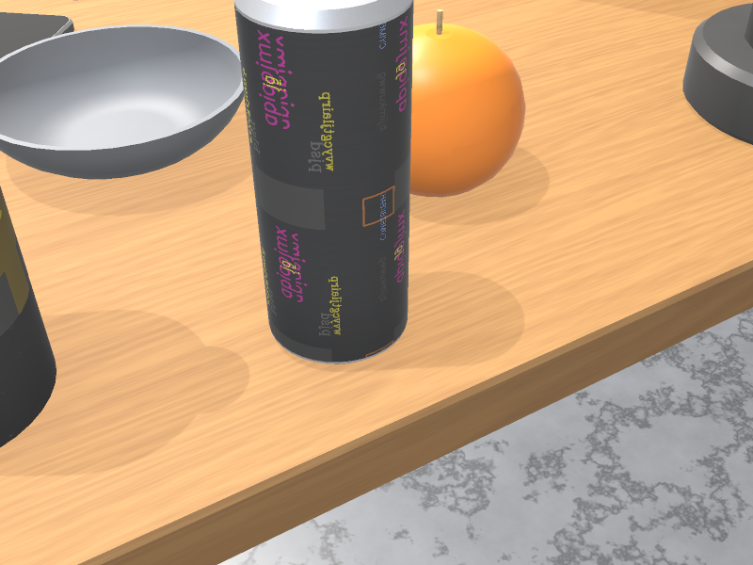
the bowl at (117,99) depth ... 482 mm.
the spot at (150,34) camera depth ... 486 mm.
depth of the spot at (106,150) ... 385 mm.
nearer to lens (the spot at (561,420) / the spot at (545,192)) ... The spot at (545,192).
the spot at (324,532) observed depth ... 1082 mm.
